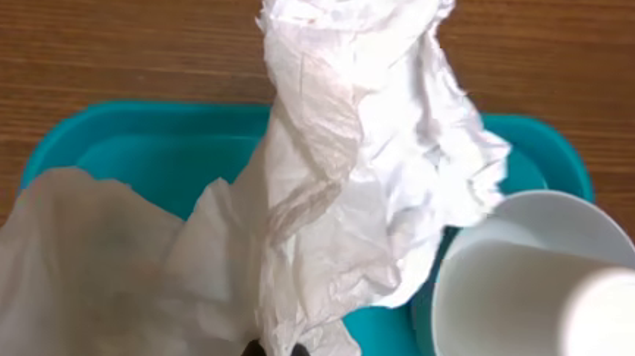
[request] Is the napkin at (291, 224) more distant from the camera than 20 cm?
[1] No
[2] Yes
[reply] 1
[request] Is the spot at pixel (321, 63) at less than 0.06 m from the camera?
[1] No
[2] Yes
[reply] 1
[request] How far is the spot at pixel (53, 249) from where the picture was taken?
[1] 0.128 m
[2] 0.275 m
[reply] 1
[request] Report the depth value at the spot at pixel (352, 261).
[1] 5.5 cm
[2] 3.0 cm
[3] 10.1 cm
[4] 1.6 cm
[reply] 3
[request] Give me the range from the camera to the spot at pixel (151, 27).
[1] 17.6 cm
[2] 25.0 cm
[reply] 2
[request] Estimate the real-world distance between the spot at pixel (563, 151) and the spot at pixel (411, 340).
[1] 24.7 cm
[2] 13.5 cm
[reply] 2
